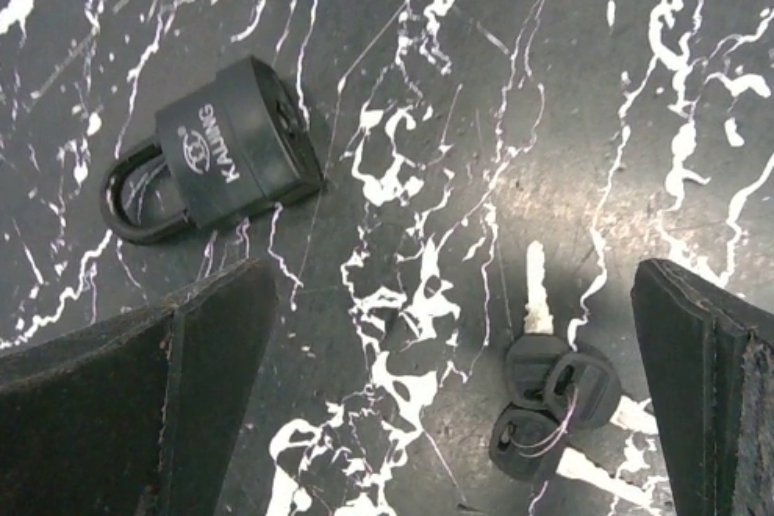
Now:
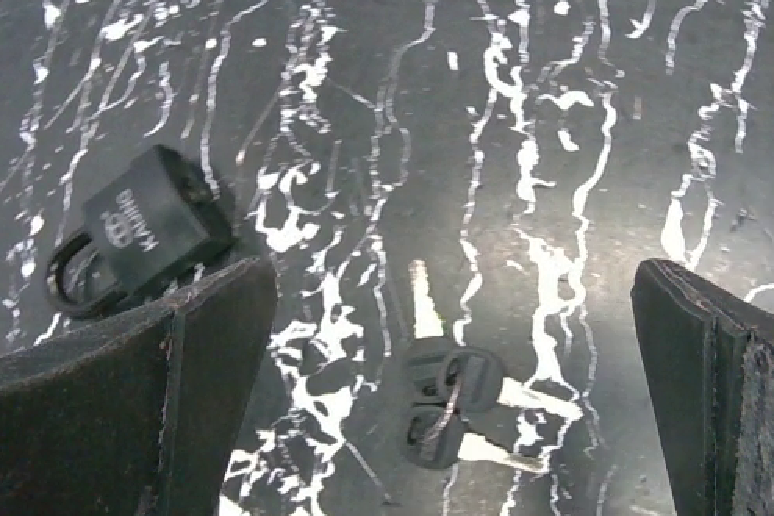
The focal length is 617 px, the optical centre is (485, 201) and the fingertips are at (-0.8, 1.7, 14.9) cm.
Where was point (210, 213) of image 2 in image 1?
[301, 147]
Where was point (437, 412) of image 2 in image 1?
[539, 422]
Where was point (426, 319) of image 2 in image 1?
[536, 312]
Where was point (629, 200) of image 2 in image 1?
out of view
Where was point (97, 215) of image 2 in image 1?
[173, 128]
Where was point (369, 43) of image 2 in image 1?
out of view
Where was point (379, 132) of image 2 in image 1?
[510, 83]
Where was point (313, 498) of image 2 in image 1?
[380, 486]
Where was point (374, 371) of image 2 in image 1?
[468, 360]
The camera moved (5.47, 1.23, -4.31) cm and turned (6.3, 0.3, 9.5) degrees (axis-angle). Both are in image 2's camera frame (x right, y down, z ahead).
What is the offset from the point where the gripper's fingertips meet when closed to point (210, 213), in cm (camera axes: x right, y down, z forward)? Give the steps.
In image 1: (301, 147)
Lens distortion: small
Corrected for the turn = (301, 147) rotated by (-6.3, -0.3, -9.5) degrees = (297, 246)
Shift in x = 297 − 210 = 87 px
Pixels from centre = 297 − 485 = -188 px
Depth = (focal length × move right − pixels from centre × move ahead) / shift = (617 × 5.47 − (-188) × (-4.31)) / 87 = (3374.99 − 810.28) / 87 = 2564.71 / 87 = 29.5 cm
Right of the camera = (x − centre x) × depth / focal length = (210 − 485) × 29.5 / 617 = -13.1 cm
Down from the camera = (y − centre y) × depth / focal length = (213 − 201) × 29.5 / 617 = 0.6 cm
From the fingertips = (right, down, depth) − fingertips = (-13.1, 0.6, 29.5) − (-0.8, 1.7, 14.9) = (-12.3, -1.1, 14.6) cm
If I closed now, would that point be between the fingertips? no
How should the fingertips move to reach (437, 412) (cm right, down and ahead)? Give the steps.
In image 1: (539, 422)
Lens distortion: small
Corrected for the turn = (539, 422) rotated by (-6.3, -0.3, -9.5) degrees = (581, 489)
Shift in x = 581 − 437 = 144 px
Pixels from centre = 581 − 485 = 96 px
Depth = (focal length × move right − pixels from centre × move ahead) / shift = (617 × 5.47 − 96 × (-4.31)) / 144 = (3374.99 − (-413.76)) / 144 = 3788.75 / 144 = 26.3 cm
Right of the camera = (x − centre x) × depth / focal length = (437 − 485) × 26.3 / 617 = -2.0 cm
Down from the camera = (y − centre y) × depth / focal length = (412 − 201) × 26.3 / 617 = 9.0 cm
From the fingertips = (right, down, depth) − fingertips = (-2.0, 9.0, 26.3) − (-0.8, 1.7, 14.9) = (-1.2, 7.3, 11.4) cm
If I closed now, would that point be between the fingertips? no
